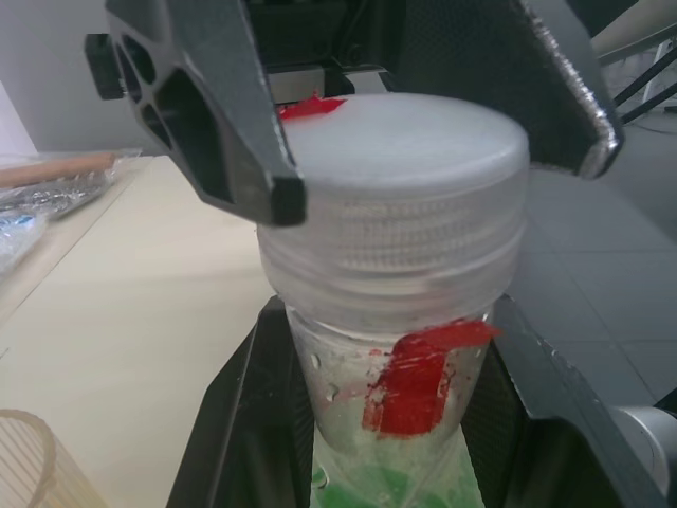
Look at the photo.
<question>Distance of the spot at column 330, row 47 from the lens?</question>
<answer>0.102 m</answer>
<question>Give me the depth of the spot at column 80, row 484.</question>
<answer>0.145 m</answer>
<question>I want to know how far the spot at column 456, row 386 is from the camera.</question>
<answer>0.061 m</answer>
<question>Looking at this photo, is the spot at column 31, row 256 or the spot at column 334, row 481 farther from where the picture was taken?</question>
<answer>the spot at column 31, row 256</answer>
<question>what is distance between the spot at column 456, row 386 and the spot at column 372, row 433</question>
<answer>0.015 m</answer>
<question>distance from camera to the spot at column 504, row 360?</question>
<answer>0.059 m</answer>
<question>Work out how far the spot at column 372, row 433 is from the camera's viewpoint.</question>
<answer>0.063 m</answer>
